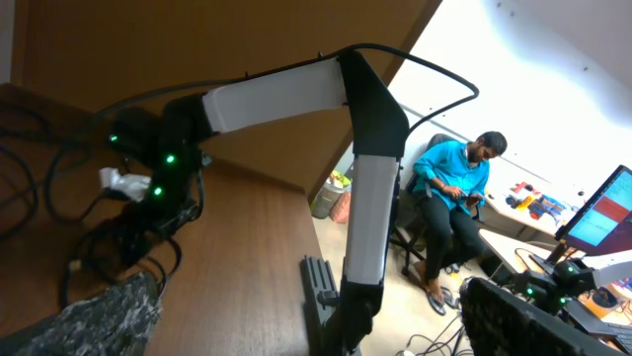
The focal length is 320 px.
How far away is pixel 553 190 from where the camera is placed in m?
2.86

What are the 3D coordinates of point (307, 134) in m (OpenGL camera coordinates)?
(-0.026, 0.128, -0.934)

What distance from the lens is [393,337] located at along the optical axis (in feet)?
6.29

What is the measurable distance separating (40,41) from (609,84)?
336.0cm

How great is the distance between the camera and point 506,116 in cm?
249.4

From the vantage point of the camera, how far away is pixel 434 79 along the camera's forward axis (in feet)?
7.67

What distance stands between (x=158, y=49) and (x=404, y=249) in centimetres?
261.8

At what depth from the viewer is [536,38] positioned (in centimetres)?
222.2

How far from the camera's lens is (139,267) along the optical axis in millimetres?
510

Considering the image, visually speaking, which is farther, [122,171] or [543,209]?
[543,209]

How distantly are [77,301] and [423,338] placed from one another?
81.59 inches

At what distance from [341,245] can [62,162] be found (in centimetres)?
211.2

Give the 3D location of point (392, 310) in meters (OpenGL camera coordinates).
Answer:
(0.509, -0.876, -2.139)

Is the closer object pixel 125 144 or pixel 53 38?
pixel 125 144

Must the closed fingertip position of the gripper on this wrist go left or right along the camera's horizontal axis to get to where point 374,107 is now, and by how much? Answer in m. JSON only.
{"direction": "right", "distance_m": 0.067}

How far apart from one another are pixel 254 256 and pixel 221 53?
0.51 m

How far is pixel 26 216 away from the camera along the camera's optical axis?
19.38 inches

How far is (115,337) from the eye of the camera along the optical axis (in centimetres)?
7.6

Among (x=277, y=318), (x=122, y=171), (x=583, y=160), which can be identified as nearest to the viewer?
(x=277, y=318)

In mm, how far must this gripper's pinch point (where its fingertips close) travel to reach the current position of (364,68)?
304

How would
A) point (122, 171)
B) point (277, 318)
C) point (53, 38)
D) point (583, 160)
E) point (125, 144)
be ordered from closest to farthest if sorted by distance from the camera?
point (125, 144) < point (277, 318) < point (122, 171) < point (53, 38) < point (583, 160)

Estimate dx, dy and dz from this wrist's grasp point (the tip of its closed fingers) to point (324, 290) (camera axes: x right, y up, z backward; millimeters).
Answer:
(17, -186, -538)

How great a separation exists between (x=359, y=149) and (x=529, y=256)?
1.76 m

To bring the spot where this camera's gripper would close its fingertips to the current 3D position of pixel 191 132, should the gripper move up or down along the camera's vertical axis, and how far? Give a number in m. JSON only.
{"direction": "up", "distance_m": 0.095}

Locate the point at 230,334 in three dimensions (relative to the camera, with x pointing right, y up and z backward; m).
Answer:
(-0.131, -0.237, -0.486)

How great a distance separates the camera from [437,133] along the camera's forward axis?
2.55 m

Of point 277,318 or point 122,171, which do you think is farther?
point 122,171
